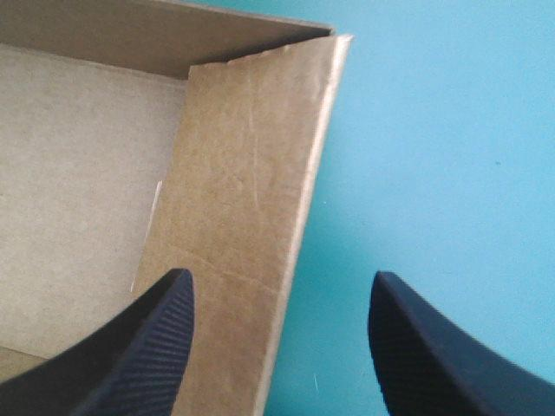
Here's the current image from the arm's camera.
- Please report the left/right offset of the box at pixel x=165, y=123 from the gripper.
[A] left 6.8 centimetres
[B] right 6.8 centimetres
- [A] left 6.8 centimetres
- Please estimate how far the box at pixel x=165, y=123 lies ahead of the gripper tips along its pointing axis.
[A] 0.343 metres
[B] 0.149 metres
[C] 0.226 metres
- [B] 0.149 metres
